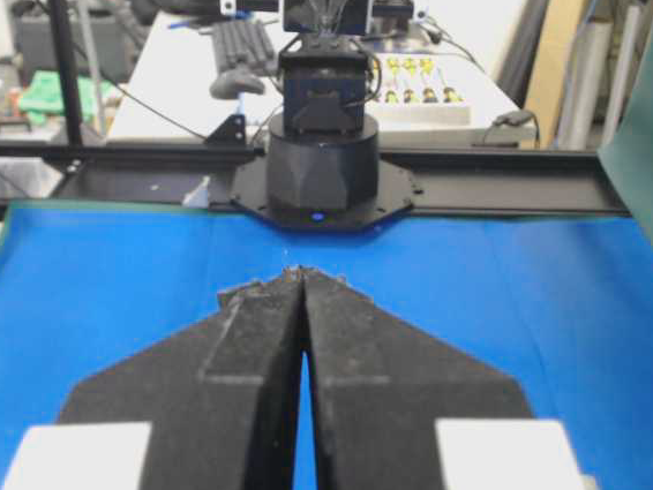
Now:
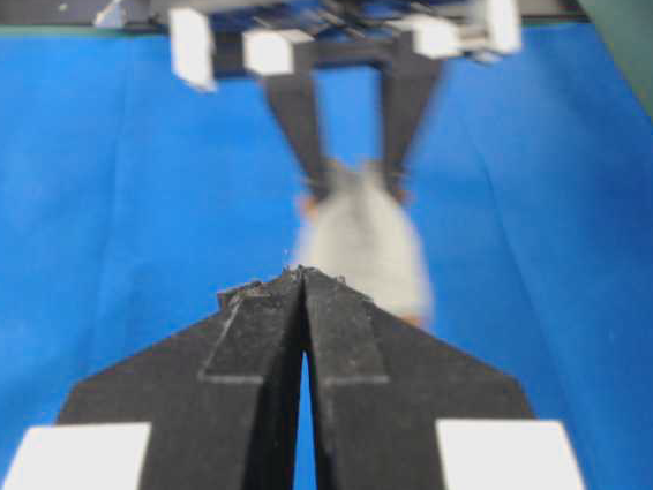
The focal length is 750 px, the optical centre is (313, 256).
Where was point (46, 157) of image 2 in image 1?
[134, 316]
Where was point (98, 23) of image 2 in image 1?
[186, 203]
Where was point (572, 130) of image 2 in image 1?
[618, 315]
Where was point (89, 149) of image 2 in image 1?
[172, 311]
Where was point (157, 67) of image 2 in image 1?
[235, 242]
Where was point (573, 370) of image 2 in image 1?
out of view
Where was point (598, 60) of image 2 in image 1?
[640, 252]
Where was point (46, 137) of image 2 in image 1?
[135, 299]
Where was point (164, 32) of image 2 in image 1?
[243, 212]
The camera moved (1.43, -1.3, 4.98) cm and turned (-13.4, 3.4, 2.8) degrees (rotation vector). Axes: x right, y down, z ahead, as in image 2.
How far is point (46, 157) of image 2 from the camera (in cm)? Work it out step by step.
In image 1: (134, 316)
Lens distortion: small
With the camera's turn undone = (134, 316) rotated by (13.4, -3.4, -2.8) degrees = (83, 149)
Shift in x = 83 - 46 = 37 px
Pixels from centre = 83 - 313 = -230 px
Depth = (focal length * move right - pixels from centre * move ahead) / shift = (750 * 1.43 - (-230) * 4.98) / 37 = (1072.5 - (-1145.4)) / 37 = 2217.9 / 37 = 59.9 cm
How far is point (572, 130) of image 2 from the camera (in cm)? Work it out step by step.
In image 1: (618, 315)
Lens distortion: small
With the camera's turn undone = (618, 315) rotated by (13.4, -3.4, -2.8) degrees = (568, 125)
Shift in y = 125 - 130 = -5 px, too small to triangulate
Depth ~ 64.0 cm
